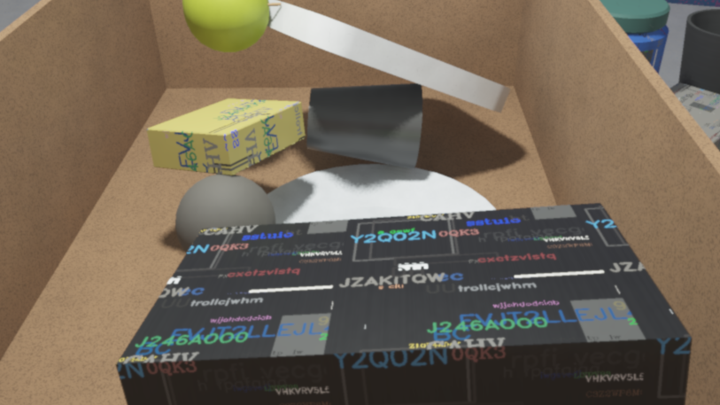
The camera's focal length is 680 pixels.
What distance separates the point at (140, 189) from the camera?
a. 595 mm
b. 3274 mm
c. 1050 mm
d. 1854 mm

a. 595 mm

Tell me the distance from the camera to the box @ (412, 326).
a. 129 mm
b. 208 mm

b. 208 mm

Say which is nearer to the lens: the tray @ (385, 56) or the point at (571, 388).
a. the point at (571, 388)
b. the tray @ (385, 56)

a. the point at (571, 388)

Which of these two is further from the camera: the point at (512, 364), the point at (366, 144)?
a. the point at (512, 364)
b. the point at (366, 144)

b. the point at (366, 144)

